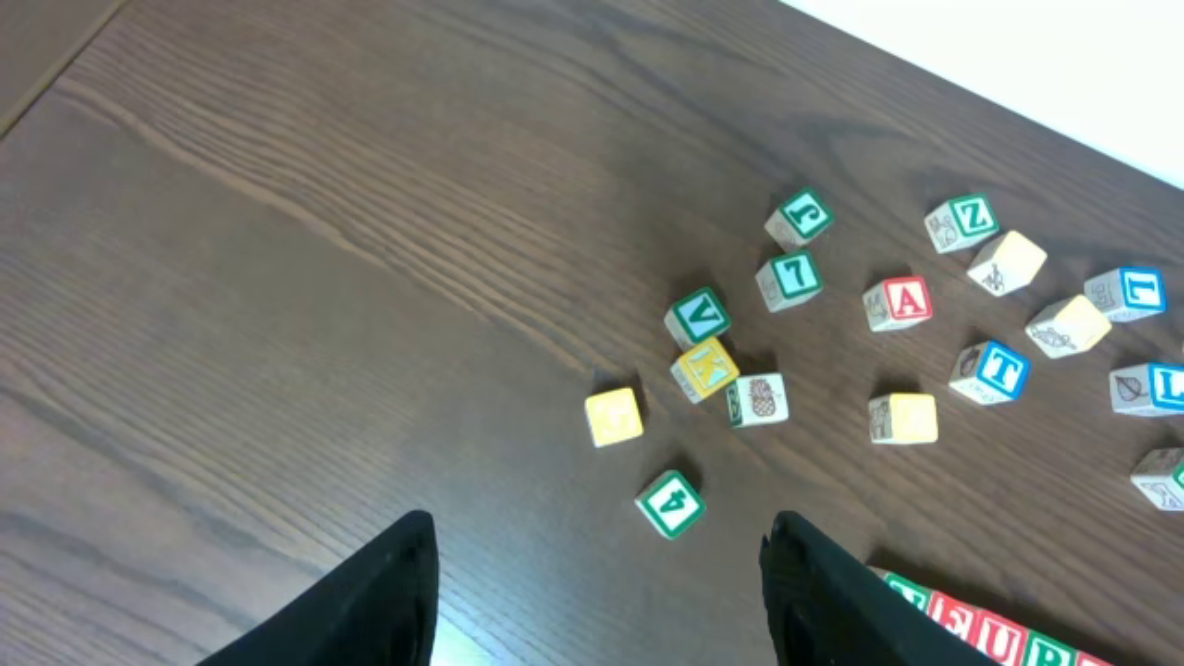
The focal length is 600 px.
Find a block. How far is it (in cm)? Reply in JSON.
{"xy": [1070, 326], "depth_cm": 40.3}
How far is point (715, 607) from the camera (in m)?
0.377
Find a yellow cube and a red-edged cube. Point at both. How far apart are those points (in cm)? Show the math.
Yellow cube: pixel (615, 417), depth ≈ 37.2 cm
Red-edged cube: pixel (898, 304), depth ≈ 40.0 cm
Difference in the image plane ≈ 20.3 cm
Depth difference = 40.0 - 37.2 = 2.8 cm
Distance = sqrt(difference in the image plane^2 + depth difference^2) = sqrt(20.3^2 + 2.8^2) = 20.5 cm
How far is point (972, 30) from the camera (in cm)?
44.0
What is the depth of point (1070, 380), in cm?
42.6
